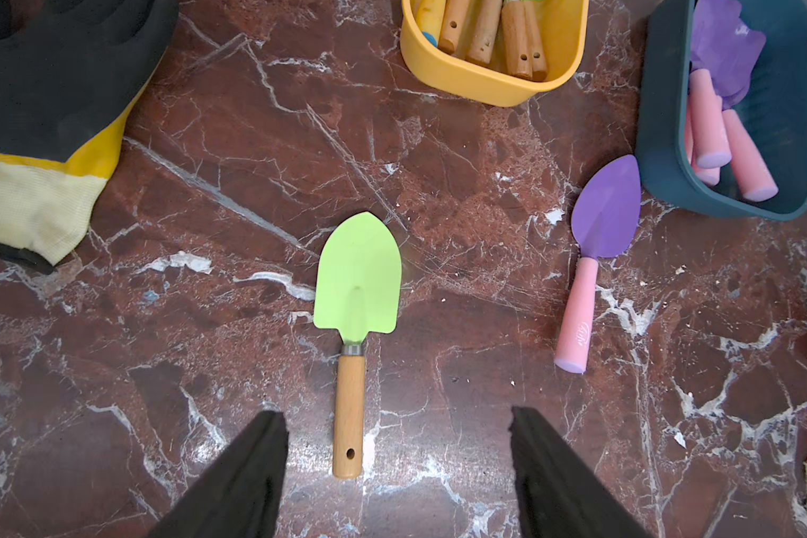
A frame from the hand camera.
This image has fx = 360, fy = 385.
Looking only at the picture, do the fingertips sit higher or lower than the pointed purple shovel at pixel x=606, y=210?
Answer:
In the picture, the fingertips appear lower than the pointed purple shovel at pixel x=606, y=210.
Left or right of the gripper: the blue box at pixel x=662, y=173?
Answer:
In this image, the blue box at pixel x=662, y=173 sits on the gripper's right.
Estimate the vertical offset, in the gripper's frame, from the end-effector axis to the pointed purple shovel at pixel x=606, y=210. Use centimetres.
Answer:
In the gripper frame, the vertical correction needed to align with the pointed purple shovel at pixel x=606, y=210 is 6.4 cm down.
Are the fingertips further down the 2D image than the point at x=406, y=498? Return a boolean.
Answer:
False.
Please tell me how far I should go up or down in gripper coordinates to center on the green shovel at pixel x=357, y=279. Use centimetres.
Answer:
The up/down move of the end effector in its own frame that lines it up with the green shovel at pixel x=357, y=279 is 9.1 cm down.
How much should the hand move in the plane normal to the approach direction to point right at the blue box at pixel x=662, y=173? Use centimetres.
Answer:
In gripper coordinates, pointing the fingers straight at the blue box at pixel x=662, y=173 calls for a shift of 26.0 cm to the right and 2.6 cm down.
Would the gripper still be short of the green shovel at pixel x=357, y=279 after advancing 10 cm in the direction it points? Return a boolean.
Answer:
True
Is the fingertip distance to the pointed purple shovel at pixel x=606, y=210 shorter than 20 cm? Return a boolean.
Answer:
False
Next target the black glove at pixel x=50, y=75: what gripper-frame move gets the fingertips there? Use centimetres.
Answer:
Relative to the gripper's fingertips, the black glove at pixel x=50, y=75 is positioned 24.5 cm to the left, 6.4 cm up and 20.7 cm forward.
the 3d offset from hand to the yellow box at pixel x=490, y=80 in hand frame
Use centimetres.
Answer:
In gripper coordinates, the offset from the fingertips to the yellow box at pixel x=490, y=80 is 7.8 cm to the right, 5.5 cm up and 25.4 cm forward.
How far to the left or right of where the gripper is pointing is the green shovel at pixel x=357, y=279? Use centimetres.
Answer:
The arm's lateral step to align the jaws with the green shovel at pixel x=357, y=279 is 3.4 cm to the left.
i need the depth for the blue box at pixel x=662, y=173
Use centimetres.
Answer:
Seen from the camera, the blue box at pixel x=662, y=173 lies at a depth of 34.9 cm.
